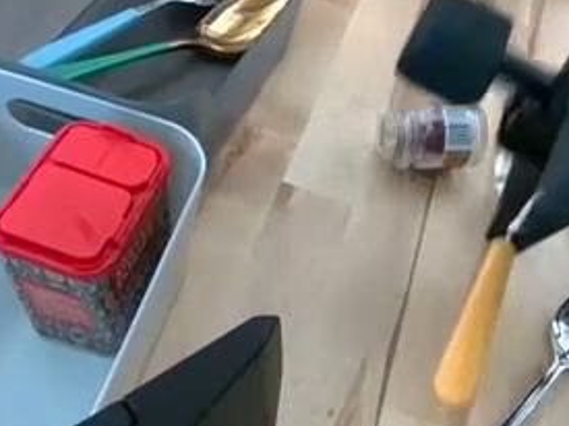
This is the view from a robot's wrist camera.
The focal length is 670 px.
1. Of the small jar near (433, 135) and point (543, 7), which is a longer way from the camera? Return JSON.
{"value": "point (543, 7)"}
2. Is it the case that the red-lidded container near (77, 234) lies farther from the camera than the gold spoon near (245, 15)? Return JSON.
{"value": false}
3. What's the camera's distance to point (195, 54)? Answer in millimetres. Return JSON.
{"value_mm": 432}
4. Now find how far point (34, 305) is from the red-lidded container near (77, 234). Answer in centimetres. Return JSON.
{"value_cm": 5.2}
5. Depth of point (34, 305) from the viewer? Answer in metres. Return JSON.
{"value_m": 0.291}
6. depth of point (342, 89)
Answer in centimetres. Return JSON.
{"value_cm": 44.2}
